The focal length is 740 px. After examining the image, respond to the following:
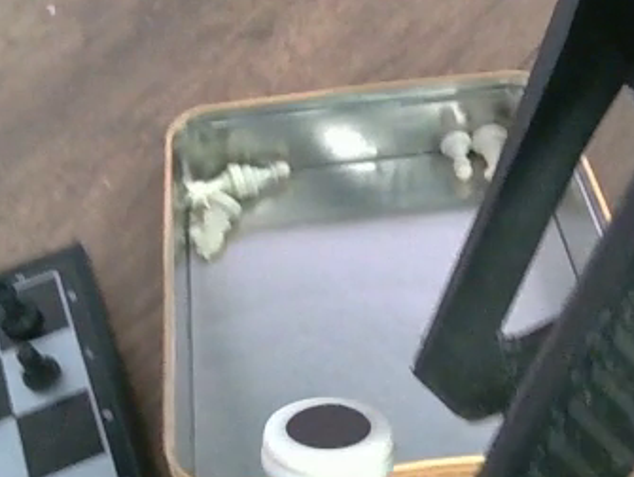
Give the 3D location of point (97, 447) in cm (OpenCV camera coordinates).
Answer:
(-8.9, 8.5, 29.7)

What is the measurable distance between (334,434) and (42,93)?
41.1 centimetres

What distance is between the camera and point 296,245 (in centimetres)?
36.7

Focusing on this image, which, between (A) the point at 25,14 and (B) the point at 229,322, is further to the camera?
(A) the point at 25,14

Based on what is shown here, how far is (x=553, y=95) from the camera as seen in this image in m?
0.112

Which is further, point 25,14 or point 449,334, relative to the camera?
point 25,14

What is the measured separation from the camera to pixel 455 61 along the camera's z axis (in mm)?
440

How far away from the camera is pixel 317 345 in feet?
1.098

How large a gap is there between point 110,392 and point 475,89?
8.56 inches

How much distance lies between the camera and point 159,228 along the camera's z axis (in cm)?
38.1

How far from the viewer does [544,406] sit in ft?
0.209

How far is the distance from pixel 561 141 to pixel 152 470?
0.774ft

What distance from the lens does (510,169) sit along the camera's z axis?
114 mm

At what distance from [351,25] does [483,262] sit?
1.222 ft

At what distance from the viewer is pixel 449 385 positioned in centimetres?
12.0

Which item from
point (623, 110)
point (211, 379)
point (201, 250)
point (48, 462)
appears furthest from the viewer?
point (623, 110)

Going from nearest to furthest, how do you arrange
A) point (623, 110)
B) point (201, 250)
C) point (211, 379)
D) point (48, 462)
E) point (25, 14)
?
1. point (48, 462)
2. point (211, 379)
3. point (201, 250)
4. point (623, 110)
5. point (25, 14)

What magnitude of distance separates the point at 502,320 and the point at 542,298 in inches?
9.28

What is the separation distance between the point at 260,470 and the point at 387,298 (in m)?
0.099

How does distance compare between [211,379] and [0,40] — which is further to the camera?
[0,40]

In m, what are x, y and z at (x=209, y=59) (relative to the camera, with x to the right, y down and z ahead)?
(-0.065, -0.108, 0.453)

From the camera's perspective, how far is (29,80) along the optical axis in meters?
0.451

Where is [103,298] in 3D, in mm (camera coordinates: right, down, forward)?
(-103, 29, 357)
